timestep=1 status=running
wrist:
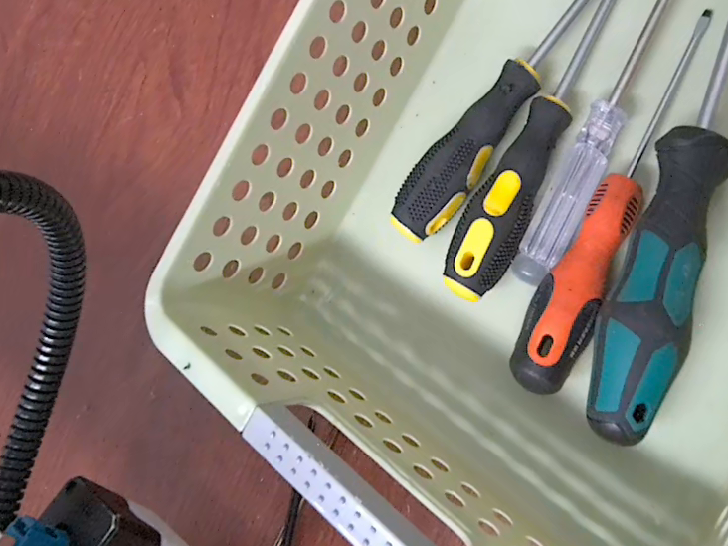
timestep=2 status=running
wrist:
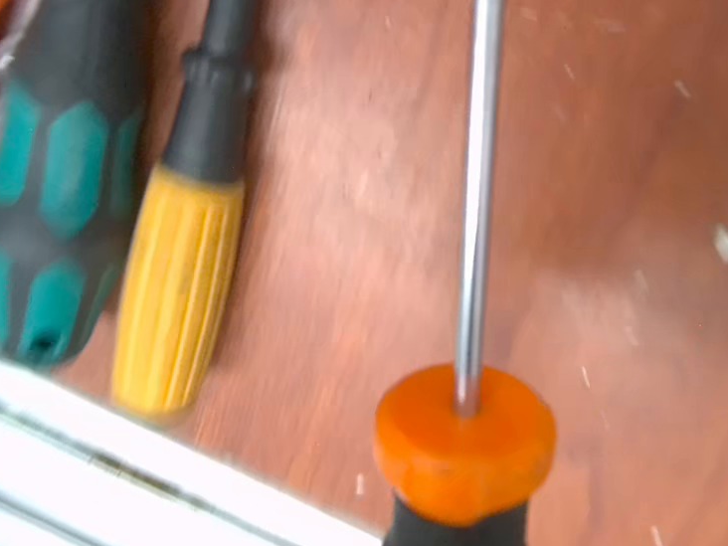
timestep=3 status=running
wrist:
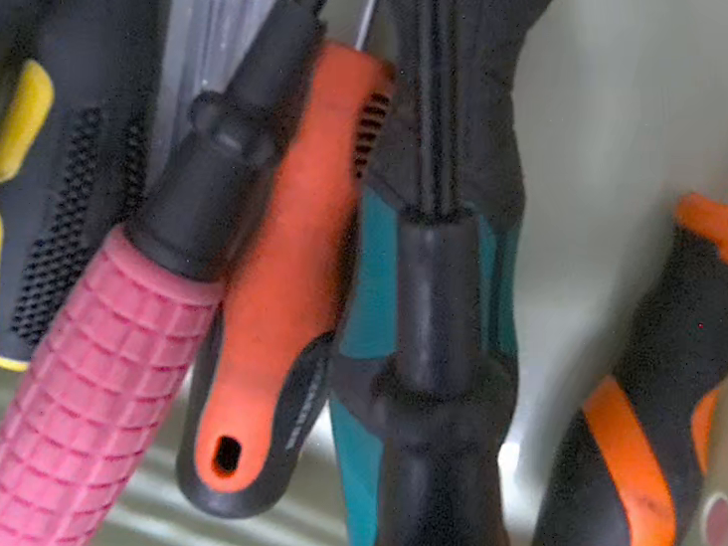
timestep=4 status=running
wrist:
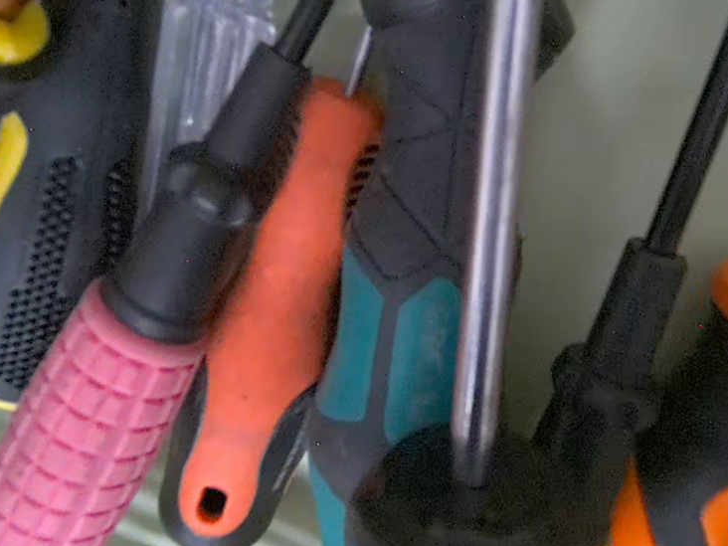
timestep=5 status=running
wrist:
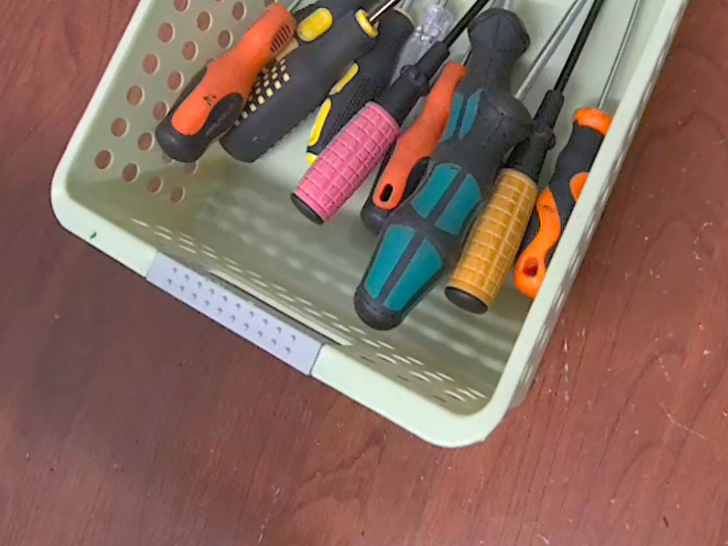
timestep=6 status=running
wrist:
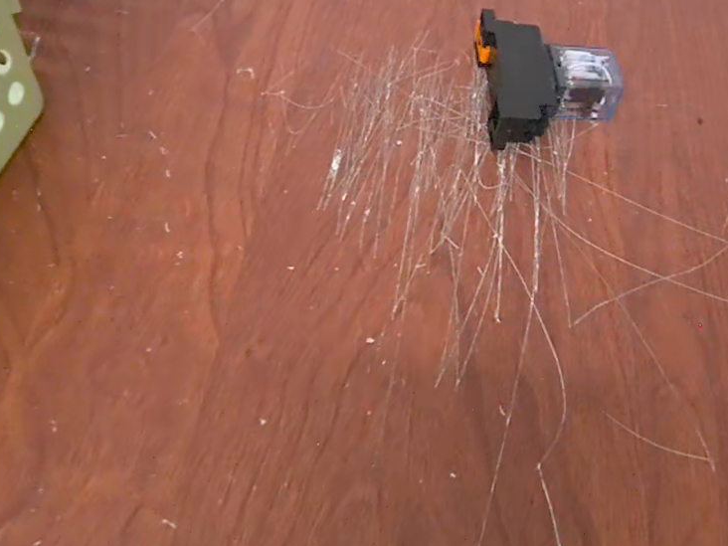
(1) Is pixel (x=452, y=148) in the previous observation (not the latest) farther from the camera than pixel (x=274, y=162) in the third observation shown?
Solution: Yes
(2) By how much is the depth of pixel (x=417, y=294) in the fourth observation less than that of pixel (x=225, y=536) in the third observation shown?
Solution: 6.6 cm
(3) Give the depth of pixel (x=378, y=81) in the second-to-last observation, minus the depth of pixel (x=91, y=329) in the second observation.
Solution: 15.6 cm
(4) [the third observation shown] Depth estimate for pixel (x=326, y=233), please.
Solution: Roughly 12.1 cm
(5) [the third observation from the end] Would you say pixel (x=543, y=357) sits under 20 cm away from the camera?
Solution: Yes
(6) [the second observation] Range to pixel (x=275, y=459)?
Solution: Roughly 18.3 cm
